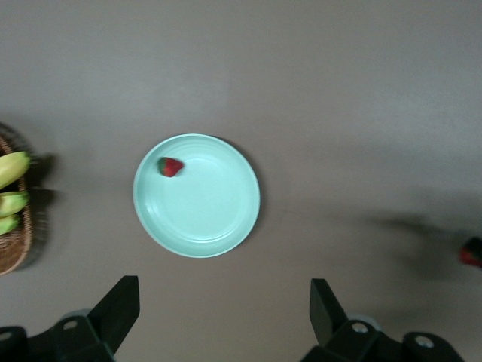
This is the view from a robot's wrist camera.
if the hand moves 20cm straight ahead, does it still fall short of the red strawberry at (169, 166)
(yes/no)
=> yes
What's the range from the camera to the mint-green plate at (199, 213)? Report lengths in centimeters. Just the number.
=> 47.9
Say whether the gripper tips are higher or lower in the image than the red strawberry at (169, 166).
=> lower
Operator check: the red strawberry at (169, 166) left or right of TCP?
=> left
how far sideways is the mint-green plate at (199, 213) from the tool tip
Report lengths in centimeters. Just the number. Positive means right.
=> -6.1
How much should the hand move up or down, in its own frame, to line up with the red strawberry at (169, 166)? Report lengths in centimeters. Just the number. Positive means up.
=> 6.5
